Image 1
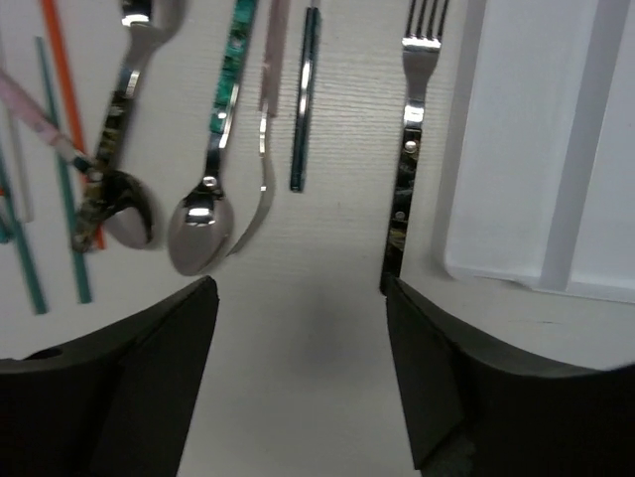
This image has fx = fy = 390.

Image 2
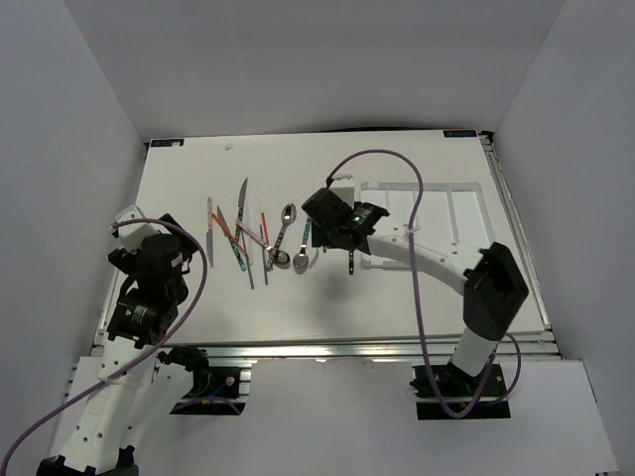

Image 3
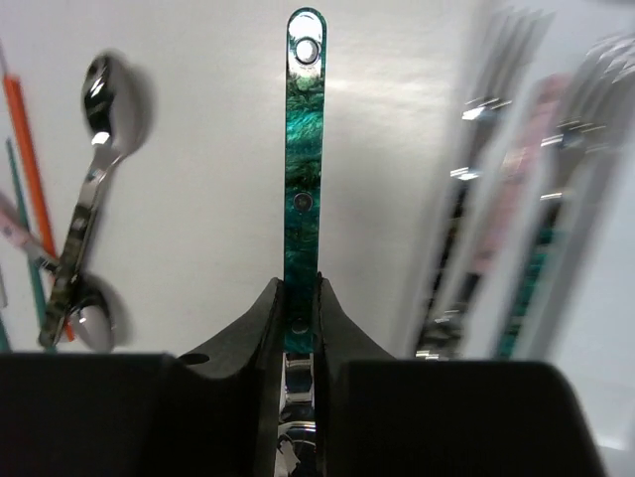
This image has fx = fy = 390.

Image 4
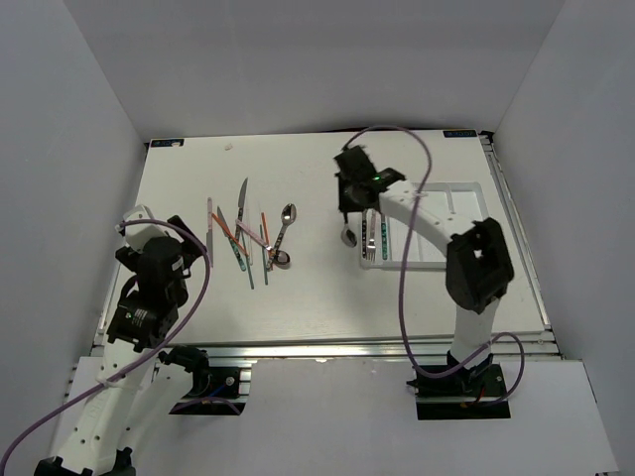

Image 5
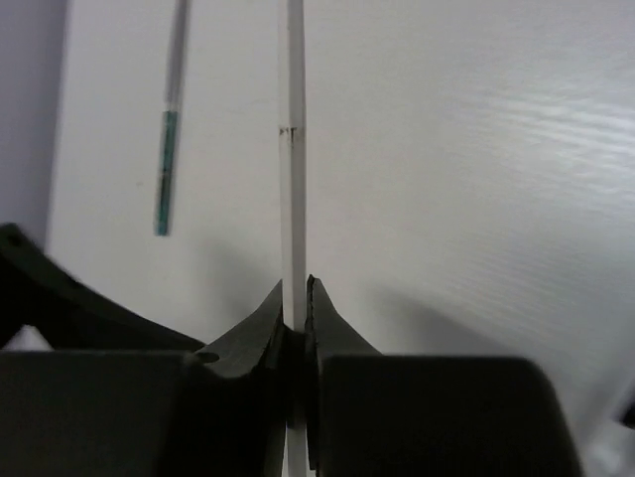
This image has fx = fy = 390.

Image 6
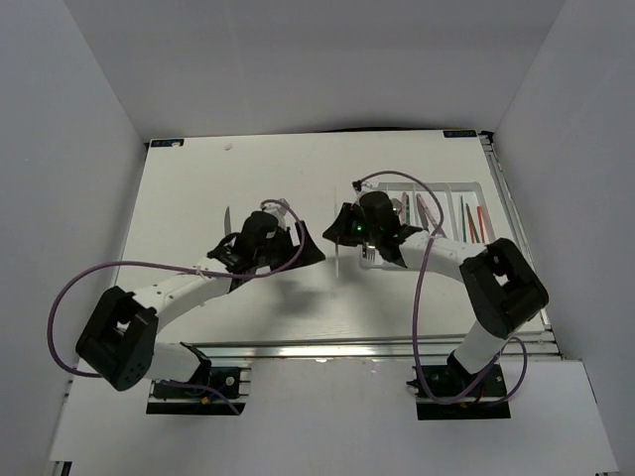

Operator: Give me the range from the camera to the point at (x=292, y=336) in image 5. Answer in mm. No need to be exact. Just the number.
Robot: 100
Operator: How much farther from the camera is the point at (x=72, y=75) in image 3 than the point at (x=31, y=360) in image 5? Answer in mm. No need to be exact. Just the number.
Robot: 216
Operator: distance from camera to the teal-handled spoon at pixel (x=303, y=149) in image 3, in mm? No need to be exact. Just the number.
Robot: 115
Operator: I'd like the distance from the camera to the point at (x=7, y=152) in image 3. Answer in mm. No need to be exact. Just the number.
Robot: 267
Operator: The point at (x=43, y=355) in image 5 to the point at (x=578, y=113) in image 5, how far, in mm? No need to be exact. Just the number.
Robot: 201
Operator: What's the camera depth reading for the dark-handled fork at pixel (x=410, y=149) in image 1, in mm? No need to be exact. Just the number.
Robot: 258
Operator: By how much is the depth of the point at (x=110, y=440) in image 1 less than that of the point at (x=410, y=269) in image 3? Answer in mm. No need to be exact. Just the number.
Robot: 177
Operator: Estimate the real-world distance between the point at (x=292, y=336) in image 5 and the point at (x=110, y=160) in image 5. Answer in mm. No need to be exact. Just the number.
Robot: 424
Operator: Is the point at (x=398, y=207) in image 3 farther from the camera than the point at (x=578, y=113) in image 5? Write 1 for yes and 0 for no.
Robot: 1
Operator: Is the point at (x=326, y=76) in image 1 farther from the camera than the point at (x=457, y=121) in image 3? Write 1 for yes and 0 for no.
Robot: 1
